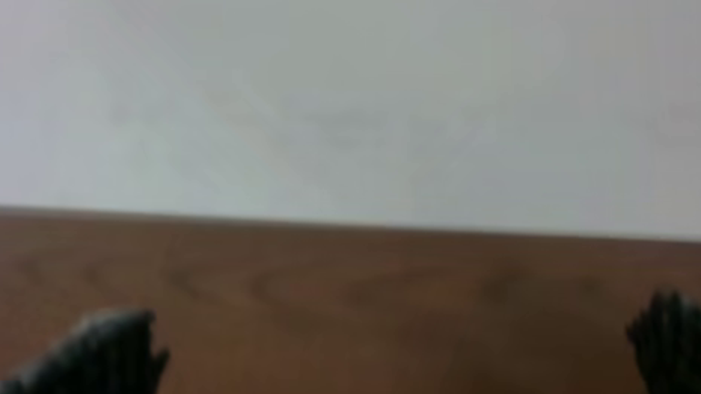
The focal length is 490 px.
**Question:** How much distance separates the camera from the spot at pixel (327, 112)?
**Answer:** 20.2 inches

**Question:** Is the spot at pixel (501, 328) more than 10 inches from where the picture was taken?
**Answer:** yes

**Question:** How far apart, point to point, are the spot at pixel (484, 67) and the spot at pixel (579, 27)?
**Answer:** 3.5 inches

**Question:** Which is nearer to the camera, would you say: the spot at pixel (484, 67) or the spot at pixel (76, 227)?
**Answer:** the spot at pixel (484, 67)

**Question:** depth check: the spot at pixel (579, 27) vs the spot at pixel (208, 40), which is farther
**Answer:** the spot at pixel (208, 40)

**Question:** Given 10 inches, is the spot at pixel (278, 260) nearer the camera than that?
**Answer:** no

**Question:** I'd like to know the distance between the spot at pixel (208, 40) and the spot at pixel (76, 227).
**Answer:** 13.1 inches

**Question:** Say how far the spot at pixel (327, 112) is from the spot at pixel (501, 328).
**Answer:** 10.7 inches

